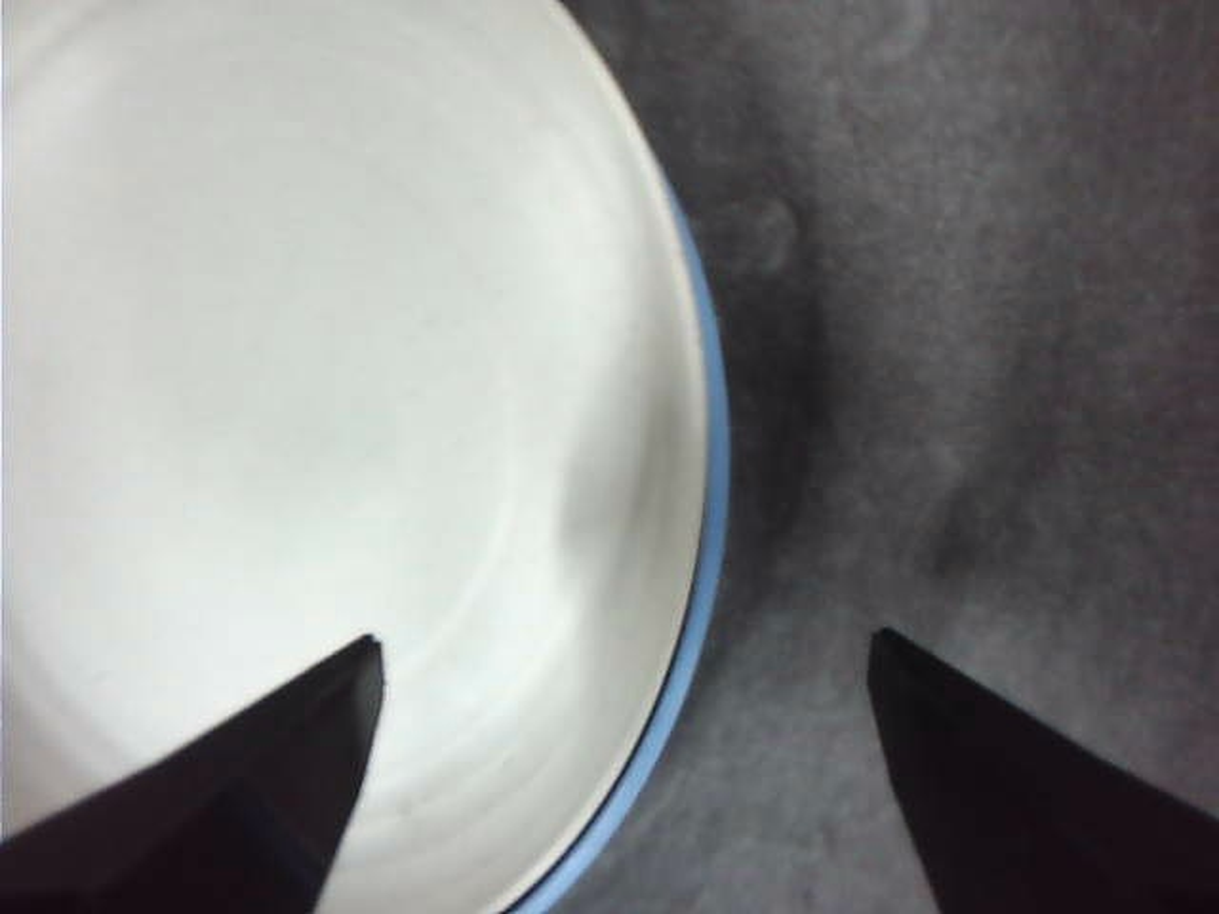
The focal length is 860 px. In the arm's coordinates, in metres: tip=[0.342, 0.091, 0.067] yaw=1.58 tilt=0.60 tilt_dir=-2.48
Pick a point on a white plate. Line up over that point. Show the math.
White plate: pixel (326, 421)
Going straight down, the gripper lands at: (661, 650)
Error right in the image ≈ -0.076 m
Error up in the image ≈ 0.041 m
Image right, in the arm's axes = (cos(yaw), sin(yaw)) = (cos(1.58), sin(1.58)) = (-0.009, 1.000)
Image up, in the arm's axes = (-sin(yaw), cos(yaw)) = (-1.000, -0.009)
Move = error right · image right + error up · image up = -0.076 · (-0.009, 1.000) + 0.041 · (-1.000, -0.009) = (-0.040, -0.076) m
New position = tip + move = (0.342, 0.091) + (-0.040, -0.076) = (0.302, 0.015) m
Length of the move = √((-0.040)² + (-0.076)²) = 0.086 m
Lined up already (within 0.02 m)? 0.086 ≥ 0.02, so no
